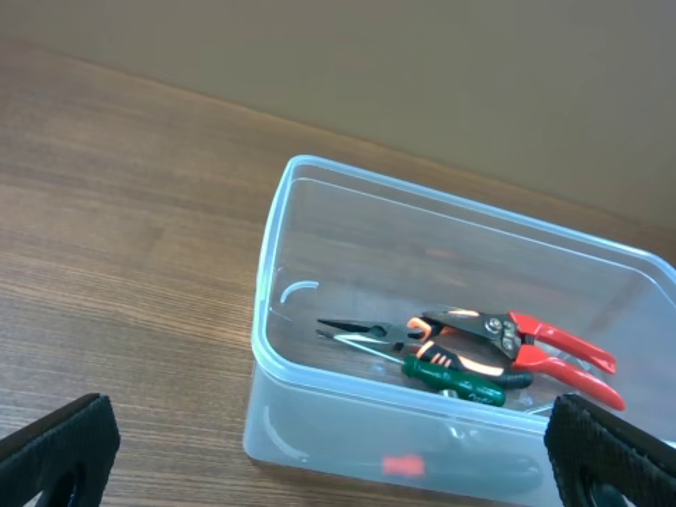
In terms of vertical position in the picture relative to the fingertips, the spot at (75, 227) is further up.
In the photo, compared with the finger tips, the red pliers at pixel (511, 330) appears higher.
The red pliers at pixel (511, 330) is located 0.301m from the end effector's fingertips.
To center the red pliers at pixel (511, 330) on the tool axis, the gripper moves 0.138m to the right and 0.140m down.
